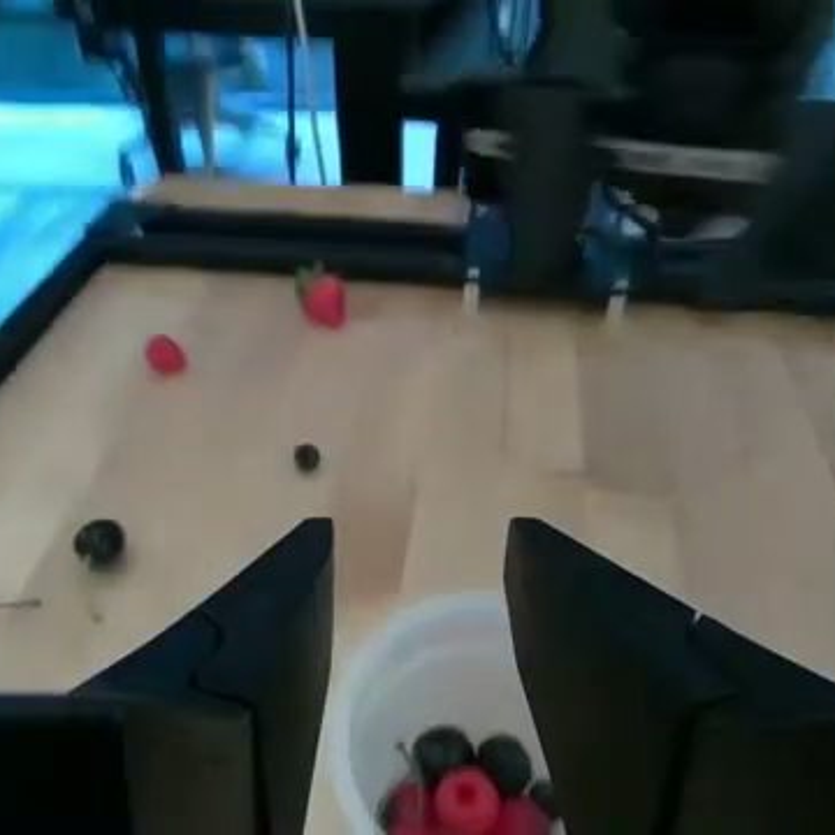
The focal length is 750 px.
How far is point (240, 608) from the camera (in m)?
0.076
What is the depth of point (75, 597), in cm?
37.4
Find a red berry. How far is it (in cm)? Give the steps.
Location: (467, 799)
Edges: (434, 800), (497, 800)
Apparent size = 497 - 434 = 63 px
True size ≈ 2.2 cm
Depth = focal length * true size / apparent size = 750 * 2.2 / 63 = 26.2 cm
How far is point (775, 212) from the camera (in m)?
0.226
